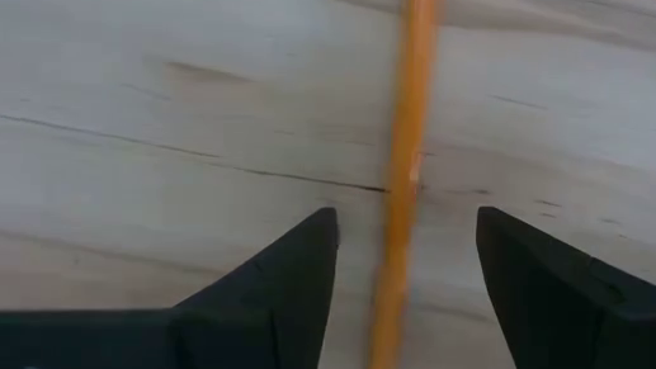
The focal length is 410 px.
Query: Q: how far are the fingertips from the pencil at (406, 161)? [inches]
Result: 0.6 in
